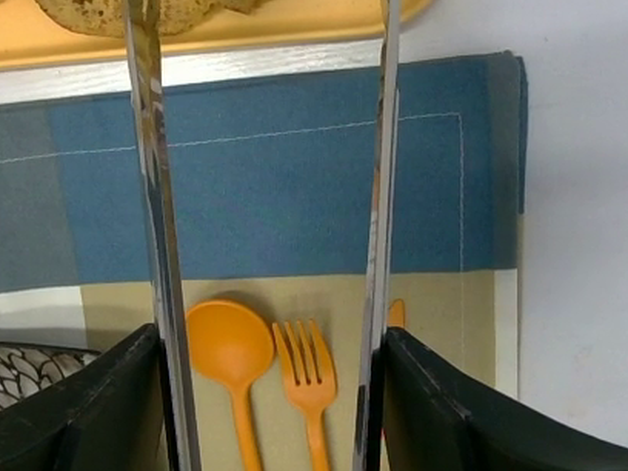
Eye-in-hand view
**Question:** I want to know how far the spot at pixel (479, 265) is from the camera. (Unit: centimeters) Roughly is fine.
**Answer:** The range from the camera to the spot at pixel (479, 265) is 24 cm.

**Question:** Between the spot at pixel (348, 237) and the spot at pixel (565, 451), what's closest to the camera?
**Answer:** Comparing the spot at pixel (348, 237) and the spot at pixel (565, 451), the smaller distance from the camera belongs to the spot at pixel (565, 451).

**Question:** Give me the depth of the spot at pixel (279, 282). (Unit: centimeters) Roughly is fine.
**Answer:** The distance from the camera to the spot at pixel (279, 282) is 25 cm.

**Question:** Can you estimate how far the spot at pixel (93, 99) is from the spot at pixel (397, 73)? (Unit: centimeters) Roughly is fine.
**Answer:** Taking depth into account, the spot at pixel (397, 73) and the spot at pixel (93, 99) are 12 cm apart.

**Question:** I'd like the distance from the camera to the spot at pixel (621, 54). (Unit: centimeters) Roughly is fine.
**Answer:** The distance from the camera to the spot at pixel (621, 54) is 23 cm.

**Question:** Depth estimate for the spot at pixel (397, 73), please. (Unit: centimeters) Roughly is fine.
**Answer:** As far as I can tell, the spot at pixel (397, 73) is 23 cm from the camera.

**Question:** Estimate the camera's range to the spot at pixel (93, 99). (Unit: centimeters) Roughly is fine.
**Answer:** The distance between the lens and the spot at pixel (93, 99) is 25 cm.

